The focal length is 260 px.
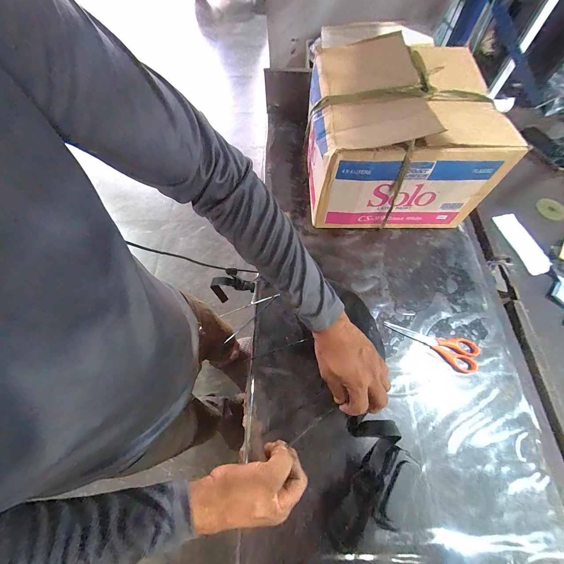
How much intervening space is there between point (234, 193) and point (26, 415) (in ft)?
0.85

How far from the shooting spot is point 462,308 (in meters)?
0.56

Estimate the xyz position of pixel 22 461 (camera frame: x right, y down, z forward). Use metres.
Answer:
(-0.181, 0.125, 0.178)

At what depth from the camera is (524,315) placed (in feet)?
1.80

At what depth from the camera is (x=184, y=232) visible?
1724 mm

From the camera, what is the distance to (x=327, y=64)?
0.60m

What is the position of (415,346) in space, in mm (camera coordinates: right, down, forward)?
(271, 132, 519)

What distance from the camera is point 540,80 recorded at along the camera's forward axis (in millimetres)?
843

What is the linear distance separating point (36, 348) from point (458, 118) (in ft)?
2.50

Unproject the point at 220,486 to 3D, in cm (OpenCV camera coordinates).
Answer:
(-7.1, 23.5, 29.2)

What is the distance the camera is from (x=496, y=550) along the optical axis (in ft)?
1.27

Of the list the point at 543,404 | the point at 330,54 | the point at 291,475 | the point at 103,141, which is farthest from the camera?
the point at 330,54

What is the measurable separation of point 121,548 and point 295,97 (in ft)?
3.36

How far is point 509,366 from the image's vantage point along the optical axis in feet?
1.64

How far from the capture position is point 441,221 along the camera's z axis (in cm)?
62.0

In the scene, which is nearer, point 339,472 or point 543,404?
point 339,472

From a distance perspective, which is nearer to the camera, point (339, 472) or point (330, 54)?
point (339, 472)

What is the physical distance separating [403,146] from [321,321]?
1.145 ft

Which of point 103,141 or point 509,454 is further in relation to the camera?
point 509,454

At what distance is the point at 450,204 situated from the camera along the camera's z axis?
57.2 cm

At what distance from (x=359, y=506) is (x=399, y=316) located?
0.34m

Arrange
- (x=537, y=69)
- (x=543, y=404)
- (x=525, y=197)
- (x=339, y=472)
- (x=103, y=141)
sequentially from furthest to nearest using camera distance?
(x=537, y=69), (x=525, y=197), (x=543, y=404), (x=339, y=472), (x=103, y=141)

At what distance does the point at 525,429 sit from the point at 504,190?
1.895 ft
